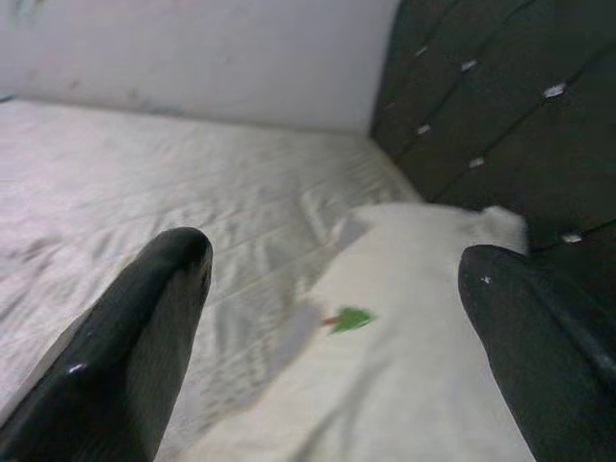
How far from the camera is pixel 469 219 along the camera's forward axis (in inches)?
23.70

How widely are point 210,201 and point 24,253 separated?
348 millimetres

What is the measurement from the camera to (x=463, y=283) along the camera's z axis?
4.04 inches

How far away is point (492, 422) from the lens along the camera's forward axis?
0.31 metres

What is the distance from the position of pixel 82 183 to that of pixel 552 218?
0.91m

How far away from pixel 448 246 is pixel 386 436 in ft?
0.90

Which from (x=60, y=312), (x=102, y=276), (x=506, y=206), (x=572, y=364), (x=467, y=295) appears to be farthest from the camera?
(x=506, y=206)

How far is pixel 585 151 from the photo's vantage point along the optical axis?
56.9 cm

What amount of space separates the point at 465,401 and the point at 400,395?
0.05 meters

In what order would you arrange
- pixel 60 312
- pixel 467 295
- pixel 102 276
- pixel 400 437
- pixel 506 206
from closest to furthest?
pixel 467 295
pixel 400 437
pixel 60 312
pixel 102 276
pixel 506 206

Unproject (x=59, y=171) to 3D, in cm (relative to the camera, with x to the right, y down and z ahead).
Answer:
(-56.5, -13.5, 86.9)

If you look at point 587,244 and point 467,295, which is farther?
point 587,244

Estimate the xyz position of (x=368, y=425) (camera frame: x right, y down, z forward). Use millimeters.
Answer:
(45, 157, 317)

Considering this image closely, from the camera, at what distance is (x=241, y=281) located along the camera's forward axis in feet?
2.12

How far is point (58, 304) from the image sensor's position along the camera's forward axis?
1.775 feet

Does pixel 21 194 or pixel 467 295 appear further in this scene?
pixel 21 194

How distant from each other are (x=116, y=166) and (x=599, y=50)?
0.96 metres

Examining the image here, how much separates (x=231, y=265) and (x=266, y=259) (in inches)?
2.56

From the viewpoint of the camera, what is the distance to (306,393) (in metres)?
0.35

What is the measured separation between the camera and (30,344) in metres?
0.48

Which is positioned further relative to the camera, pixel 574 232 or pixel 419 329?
pixel 574 232

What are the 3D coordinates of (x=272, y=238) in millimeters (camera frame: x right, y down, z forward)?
(-78, 12, 773)

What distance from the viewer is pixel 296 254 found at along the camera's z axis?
0.74 m
